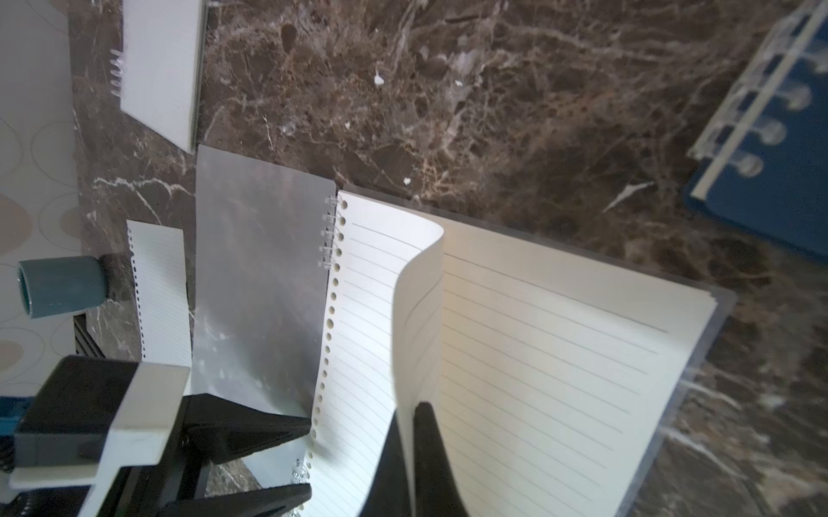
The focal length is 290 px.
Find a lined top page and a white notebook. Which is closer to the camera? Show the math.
Lined top page: pixel (381, 238), depth ≈ 17.6 cm
White notebook: pixel (541, 341), depth ≈ 13.7 cm
Compare the depths: 13.7 < 17.6
Closer to the camera: white notebook
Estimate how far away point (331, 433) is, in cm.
21.9
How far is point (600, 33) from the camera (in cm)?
11.4
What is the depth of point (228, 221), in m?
0.26
